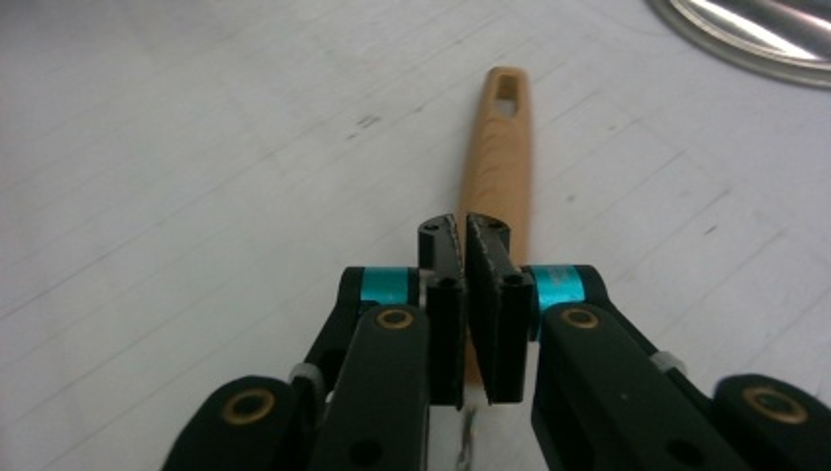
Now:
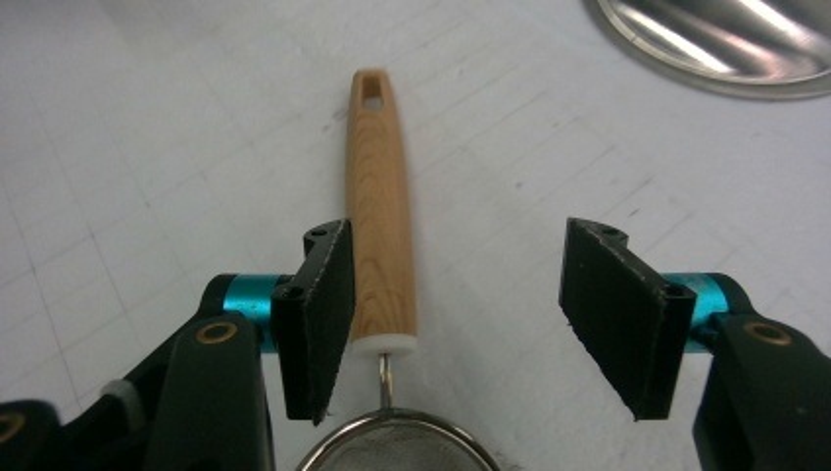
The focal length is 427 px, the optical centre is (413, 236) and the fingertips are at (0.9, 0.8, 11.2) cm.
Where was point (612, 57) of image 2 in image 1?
[676, 49]
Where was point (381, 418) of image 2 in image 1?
out of view
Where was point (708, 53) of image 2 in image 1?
[791, 42]
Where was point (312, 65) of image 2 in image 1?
[336, 68]
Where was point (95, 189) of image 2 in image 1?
[106, 207]
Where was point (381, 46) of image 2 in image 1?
[411, 44]
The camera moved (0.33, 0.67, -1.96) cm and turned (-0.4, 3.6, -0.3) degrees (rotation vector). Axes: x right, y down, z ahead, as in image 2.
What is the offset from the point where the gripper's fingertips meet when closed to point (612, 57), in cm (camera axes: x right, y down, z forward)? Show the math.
Match in image 1: (676, 49)
Lens distortion: small
Without the rotation = (676, 49) rotated by (0.4, -3.6, 0.3) degrees = (642, 53)
Parallax in x = 642 − 612 = 30 px
Pixels from centre = 642 − 413 = 229 px
Depth = (focal length × move right − pixels from centre × move ahead) ÷ parallax = (427 × 0.33 − 229 × (-1.96)) ÷ 30 = (140.91 − (-448.84)) ÷ 30 = 589.75 ÷ 30 = 19.7 cm
Right of the camera = (x − centre x) × depth ÷ focal length = (612 − 413) × 19.7 ÷ 427 = 9.2 cm
Down from the camera = (y − centre y) × depth ÷ focal length = (57 − 236) × 19.7 ÷ 427 = -8.3 cm
From the fingertips = (right, down, depth) − fingertips = (9.2, -8.3, 19.7) − (0.9, 0.8, 11.2) = (8.3, -9.1, 8.5) cm
Between the fingers? no
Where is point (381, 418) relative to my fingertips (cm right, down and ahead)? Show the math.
Match in image 1: out of view, so can't triangulate
Depth ≈ 13.3 cm
Right of the camera = (x − centre x) × depth ÷ focal length = (381 − 413) × 13.3 ÷ 427 = -1.0 cm
Down from the camera = (y − centre y) × depth ÷ focal length = (418 − 236) × 13.3 ÷ 427 = 5.7 cm
From the fingertips = (right, down, depth) − fingertips = (-1.0, 5.7, 13.3) − (0.9, 0.8, 11.2) = (-1.9, 4.9, 2.1) cm
Between the fingers? no
